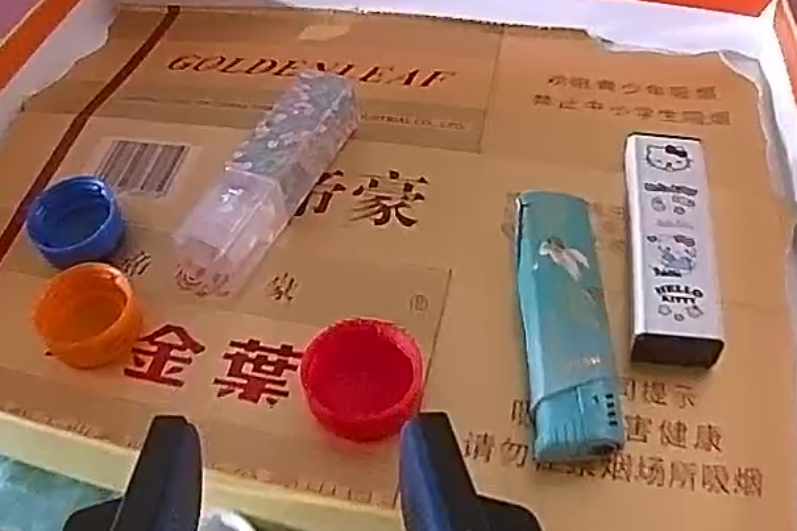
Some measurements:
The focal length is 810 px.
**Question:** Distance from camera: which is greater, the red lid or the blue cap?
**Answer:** In this photo, of the red lid and the blue cap, the more distant one is the blue cap.

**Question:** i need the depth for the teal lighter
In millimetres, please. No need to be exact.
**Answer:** The distance between the lens and the teal lighter is 187 millimetres.

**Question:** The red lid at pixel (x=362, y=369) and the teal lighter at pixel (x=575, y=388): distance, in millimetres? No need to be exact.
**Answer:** distance from the red lid at pixel (x=362, y=369) to the teal lighter at pixel (x=575, y=388) is roughly 55 millimetres

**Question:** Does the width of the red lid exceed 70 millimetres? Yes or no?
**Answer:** no

